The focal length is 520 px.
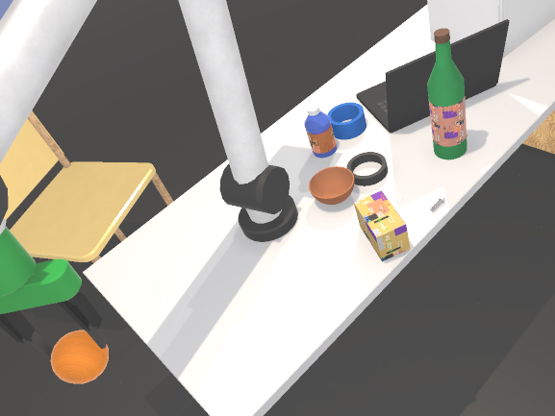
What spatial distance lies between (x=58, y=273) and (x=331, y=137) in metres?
0.776

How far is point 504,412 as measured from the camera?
4.491ft

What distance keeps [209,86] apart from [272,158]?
433 millimetres

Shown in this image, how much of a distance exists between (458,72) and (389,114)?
0.751 feet

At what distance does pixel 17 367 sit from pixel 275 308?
4.696 feet

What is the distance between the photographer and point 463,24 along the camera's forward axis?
143.3 cm

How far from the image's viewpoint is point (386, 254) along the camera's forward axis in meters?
1.028

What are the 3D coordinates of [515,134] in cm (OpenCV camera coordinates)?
(55.3, -17.0, 118.2)

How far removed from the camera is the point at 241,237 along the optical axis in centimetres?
120.8

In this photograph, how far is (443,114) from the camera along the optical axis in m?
1.104

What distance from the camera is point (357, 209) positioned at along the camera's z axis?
1.067 m

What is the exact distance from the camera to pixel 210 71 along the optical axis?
3.132 feet

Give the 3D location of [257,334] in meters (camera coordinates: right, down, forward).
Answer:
(-0.039, 0.246, 1.006)

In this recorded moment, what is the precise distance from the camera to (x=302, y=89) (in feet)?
9.227

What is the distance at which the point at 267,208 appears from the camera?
3.609 feet

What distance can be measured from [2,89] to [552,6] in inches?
56.19

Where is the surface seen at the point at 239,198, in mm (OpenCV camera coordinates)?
(-79, -20, 1115)

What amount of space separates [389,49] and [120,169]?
40.19 inches
